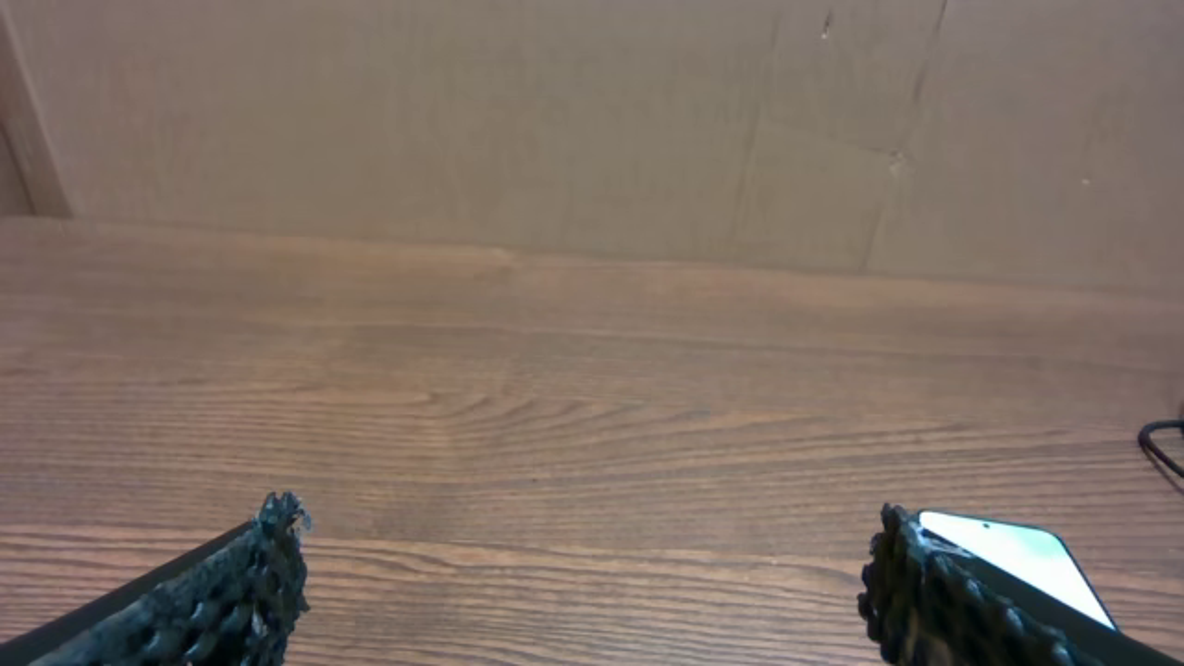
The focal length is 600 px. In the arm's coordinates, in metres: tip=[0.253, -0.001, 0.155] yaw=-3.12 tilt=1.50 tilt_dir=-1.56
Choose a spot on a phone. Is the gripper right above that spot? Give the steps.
Phone: at (1022, 548)
Going straight down, the gripper lands: below the picture
Error right in the picture ~ 0.239 m
Error up in the picture ~ 0.149 m
Picture right, in the arm's axes = (cos(yaw), sin(yaw)) = (cos(-3.12), sin(-3.12)) = (-1.000, -0.022)
Picture up, in the arm's axes = (-sin(yaw), cos(yaw)) = (0.022, -1.000)
Move = error right * picture right + error up * picture up = 0.239 * (-1.000, -0.022) + 0.149 * (0.022, -1.000) = (-0.236, -0.154) m
Target = tip + move = (0.253, -0.001) + (-0.236, -0.154) = (0.017, -0.155) m
Length of the move = sqrt((-0.236)**2 + (-0.154)**2) = 0.282 m
Lined up (within 0.02 m)? 0.282 >= 0.02, so no
